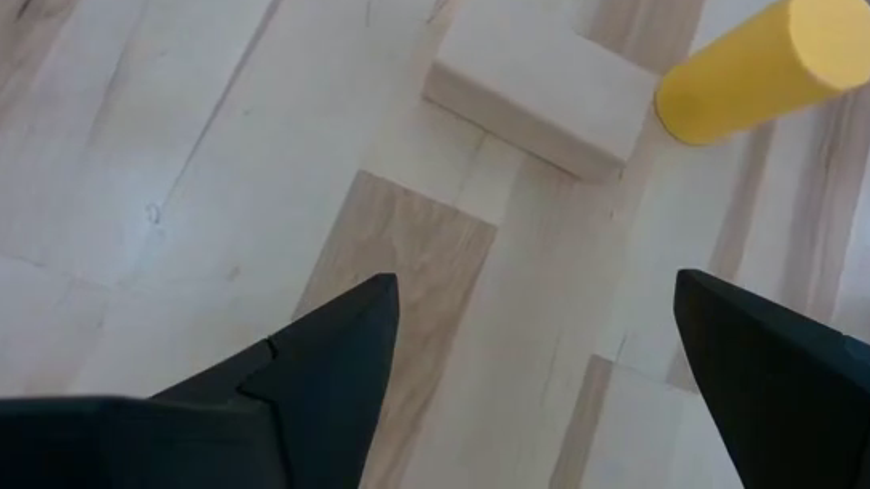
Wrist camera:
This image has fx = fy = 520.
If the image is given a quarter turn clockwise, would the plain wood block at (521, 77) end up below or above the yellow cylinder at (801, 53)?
Above.

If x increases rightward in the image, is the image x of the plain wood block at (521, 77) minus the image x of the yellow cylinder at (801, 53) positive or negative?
Negative.

